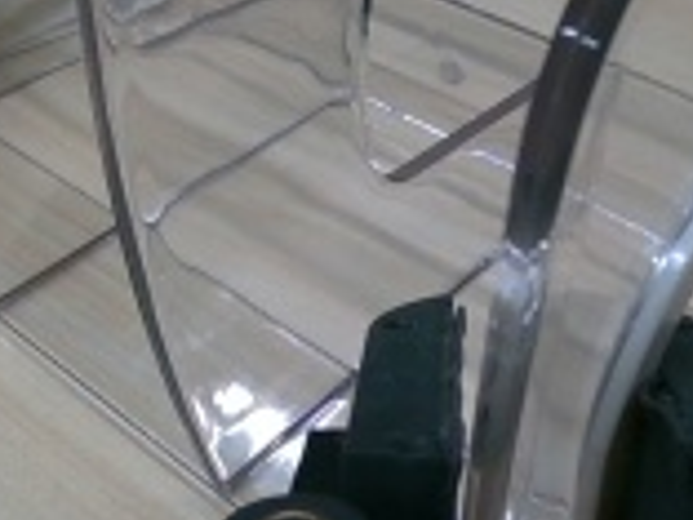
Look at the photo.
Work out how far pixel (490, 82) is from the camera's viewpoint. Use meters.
0.290
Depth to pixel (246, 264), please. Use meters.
0.243
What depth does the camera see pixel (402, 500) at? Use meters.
0.072
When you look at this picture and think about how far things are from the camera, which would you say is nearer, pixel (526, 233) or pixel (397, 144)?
pixel (526, 233)
